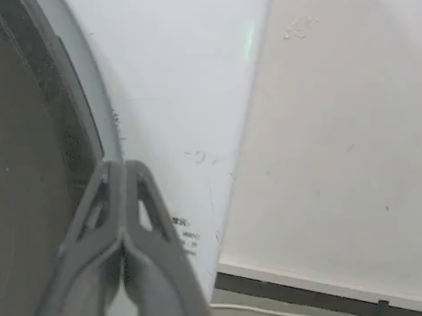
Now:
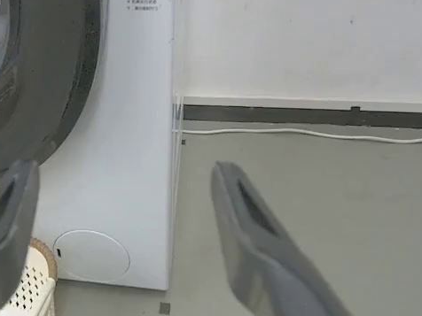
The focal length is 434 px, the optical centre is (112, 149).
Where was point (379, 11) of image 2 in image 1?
[420, 202]
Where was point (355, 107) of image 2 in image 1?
[382, 301]
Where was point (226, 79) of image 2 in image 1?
[238, 247]
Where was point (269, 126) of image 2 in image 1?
[282, 307]
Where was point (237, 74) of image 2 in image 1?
[250, 244]
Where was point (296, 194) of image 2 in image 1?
out of view
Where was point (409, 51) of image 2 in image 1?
out of view
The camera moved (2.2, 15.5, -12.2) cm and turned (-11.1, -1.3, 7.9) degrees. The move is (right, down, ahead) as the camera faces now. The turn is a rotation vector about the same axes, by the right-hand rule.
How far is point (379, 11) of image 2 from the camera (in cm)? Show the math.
Same point in image 1: (420, 202)
Lens distortion: too large to triangulate
Depth ~ 87.7 cm
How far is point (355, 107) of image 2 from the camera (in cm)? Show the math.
Same point in image 1: (382, 301)
Lens distortion: too large to triangulate
Depth ~ 99.0 cm
